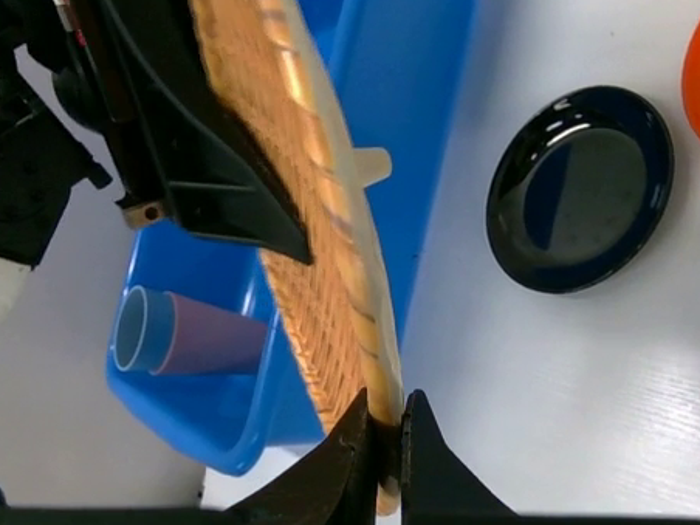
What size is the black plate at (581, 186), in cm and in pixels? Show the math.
Actual size ~ 14.6 cm
Opposite edges: (531, 287), (629, 92)
Apparent size = sqrt((629 - 531)**2 + (287 - 92)**2) = 218 px
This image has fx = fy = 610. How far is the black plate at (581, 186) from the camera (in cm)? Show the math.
Depth = focal length * actual size / apparent size = 610 * 14.6 / 218 = 40.9 cm
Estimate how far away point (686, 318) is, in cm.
36.7
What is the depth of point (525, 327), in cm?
45.4
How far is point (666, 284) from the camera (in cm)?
38.0
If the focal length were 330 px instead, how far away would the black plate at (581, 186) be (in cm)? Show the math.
Depth = focal length * actual size / apparent size = 330 * 14.6 / 218 = 22.1 cm
